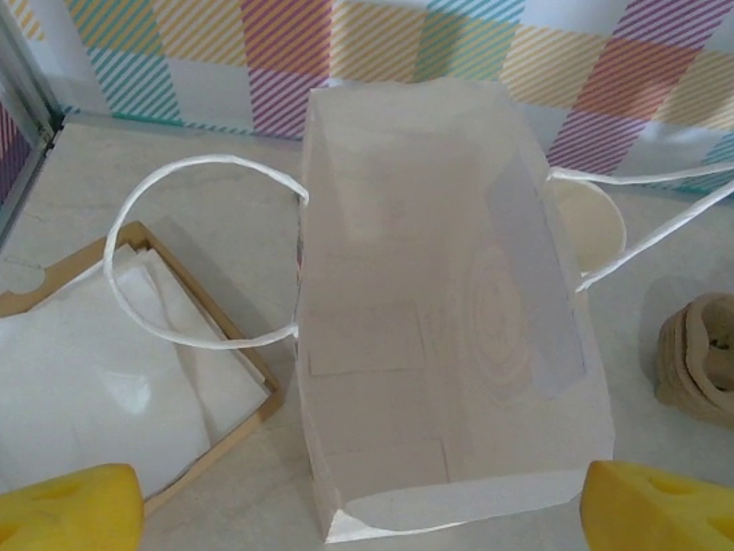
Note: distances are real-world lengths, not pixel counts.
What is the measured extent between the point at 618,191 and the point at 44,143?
69.6cm

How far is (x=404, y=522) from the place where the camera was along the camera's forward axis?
0.190 meters

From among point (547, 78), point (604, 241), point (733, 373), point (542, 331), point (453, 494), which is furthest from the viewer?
point (547, 78)

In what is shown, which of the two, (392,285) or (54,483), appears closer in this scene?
(54,483)

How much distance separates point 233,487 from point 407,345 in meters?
0.200

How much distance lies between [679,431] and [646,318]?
116 mm

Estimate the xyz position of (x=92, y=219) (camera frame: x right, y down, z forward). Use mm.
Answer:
(-286, -58, 542)

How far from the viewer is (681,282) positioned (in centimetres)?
57.1

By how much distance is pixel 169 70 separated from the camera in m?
0.574

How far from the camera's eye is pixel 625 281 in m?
0.566

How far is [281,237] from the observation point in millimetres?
552

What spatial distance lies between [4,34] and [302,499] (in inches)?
21.56

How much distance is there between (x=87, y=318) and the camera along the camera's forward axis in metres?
0.451

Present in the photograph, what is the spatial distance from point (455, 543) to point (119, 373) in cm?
30.8

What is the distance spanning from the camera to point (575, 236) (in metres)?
0.370

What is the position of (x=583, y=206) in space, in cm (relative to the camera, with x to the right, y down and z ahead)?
(15.7, -5.0, 38.5)

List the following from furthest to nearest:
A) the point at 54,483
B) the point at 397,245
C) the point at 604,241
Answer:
the point at 397,245, the point at 604,241, the point at 54,483

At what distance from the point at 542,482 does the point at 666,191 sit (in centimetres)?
56.1

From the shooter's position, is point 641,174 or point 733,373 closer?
point 733,373

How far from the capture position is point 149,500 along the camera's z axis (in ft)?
1.222

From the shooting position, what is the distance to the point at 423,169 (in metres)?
0.352

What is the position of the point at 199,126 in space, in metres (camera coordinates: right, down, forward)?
(-0.203, -0.181, 0.639)

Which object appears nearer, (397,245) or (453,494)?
(453,494)
